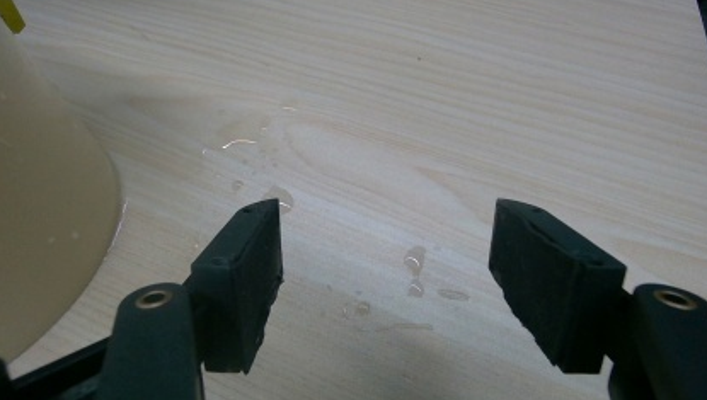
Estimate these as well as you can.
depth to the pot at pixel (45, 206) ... 115 millimetres
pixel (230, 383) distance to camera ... 119 millimetres
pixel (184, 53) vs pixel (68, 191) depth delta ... 96 millimetres
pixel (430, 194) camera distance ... 165 millimetres
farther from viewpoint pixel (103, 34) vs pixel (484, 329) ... pixel (103, 34)
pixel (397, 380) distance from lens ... 121 millimetres
